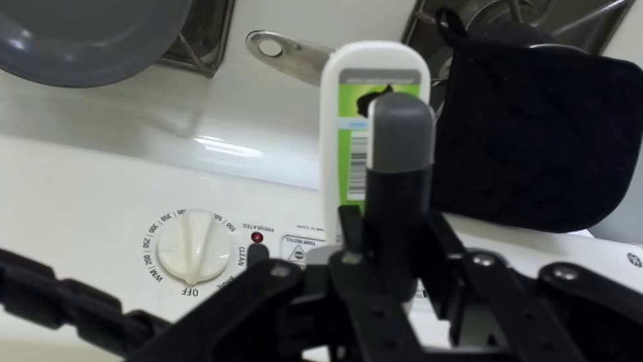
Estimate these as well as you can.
### Which is farther from the spot the photo was taken from, the brush near (352,158) or the handle near (300,58)? Tell me briefly.
The farther one is the handle.

### Which is farther from the spot the photo was taken from, the spot at (382,359) or the spot at (614,152)? Tell me briefly.
The farther one is the spot at (614,152).

### Which is farther from the spot the photo was taken from, the spot at (560,156) or the spot at (206,342)? Tell me briefly.
The farther one is the spot at (560,156).

### Is the spot at (487,144) less than 100 cm out from the lens?
yes

### The handle near (300,58) to the brush near (352,158), how far? Tell me briefly.
The distance is about 18.0 cm.

